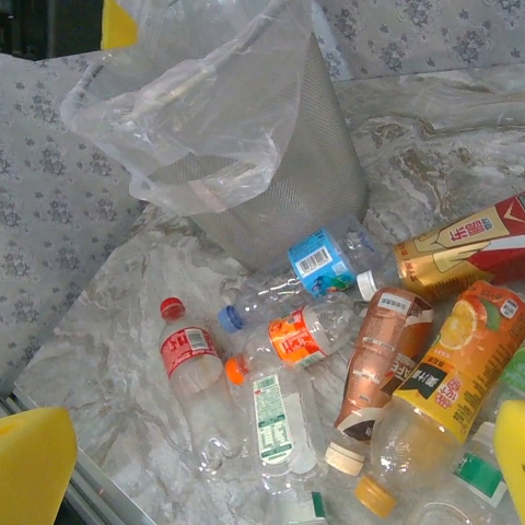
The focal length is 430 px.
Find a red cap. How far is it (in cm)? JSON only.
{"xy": [173, 308], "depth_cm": 55.7}
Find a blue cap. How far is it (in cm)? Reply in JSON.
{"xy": [229, 317], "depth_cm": 49.5}
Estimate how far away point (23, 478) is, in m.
0.077
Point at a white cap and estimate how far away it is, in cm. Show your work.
Location: (340, 458)
Opposite edges: (326, 451), (361, 468)
Size in the image = sqrt((361 - 326)^2 + (468 - 451)^2) = 39 px
Real size: about 3.2 cm
Depth = focal length * real size / size in the image = 430 * 3.2 / 39 = 35.3 cm
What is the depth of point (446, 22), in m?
0.577
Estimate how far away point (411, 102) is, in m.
0.630
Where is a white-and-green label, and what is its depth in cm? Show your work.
Location: (275, 443)
Opposite edges: (263, 379), (278, 462)
Size in the image = sqrt((278 - 263)^2 + (462 - 379)^2) = 84 px
Real size: about 7.5 cm
Depth = focal length * real size / size in the image = 430 * 7.5 / 84 = 38.4 cm
